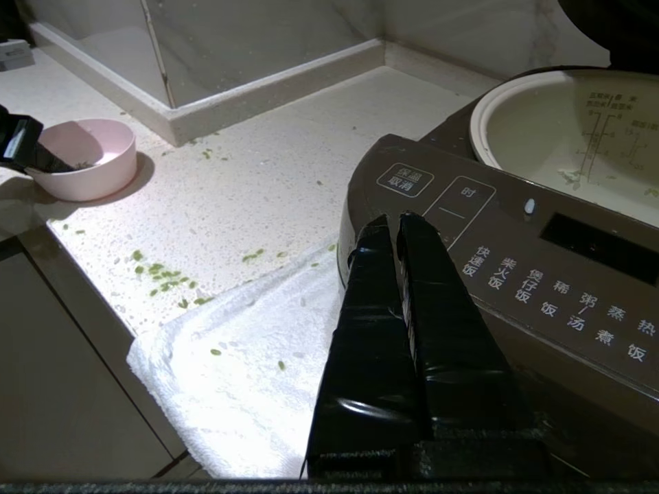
Question: What's the straight distance from the spot at (144,233) over to the spot at (653,379)?
a. 0.46 metres
b. 0.69 metres
Answer: a.

Question: How far apart, point to point, are the spot at (610,180) and the spot at (160,181)?
a. 0.49 metres
b. 0.31 metres
Answer: a.

Question: For this image, determine the depth of the spot at (610,180).
a. 0.38 metres
b. 0.69 metres
Answer: a.

Question: Report the depth value at the spot at (653,379).
a. 0.12 metres
b. 0.08 metres
c. 0.05 metres
Answer: a.

Question: The spot at (160,181) further away than the spot at (61,383)?
a. No
b. Yes
Answer: a.

Question: What's the depth to the spot at (566,171)?
a. 0.61 metres
b. 0.38 metres
Answer: b.

Question: For the spot at (563,330) and the spot at (144,233), which is farther from the camera?
a. the spot at (563,330)
b. the spot at (144,233)
Answer: b.

